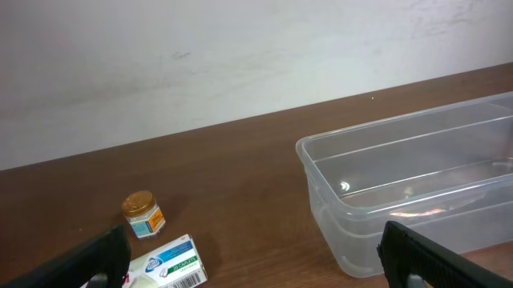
I need to center on the container @ (414, 169). Shift left or right?
=> right
Estimate depth: the container @ (414, 169).
=> 34.8 cm
how far ahead along the gripper direction is the jar @ (139, 207)
=> 17.7 cm
Is the jar @ (139, 207) right of the gripper or left of it?
=> left
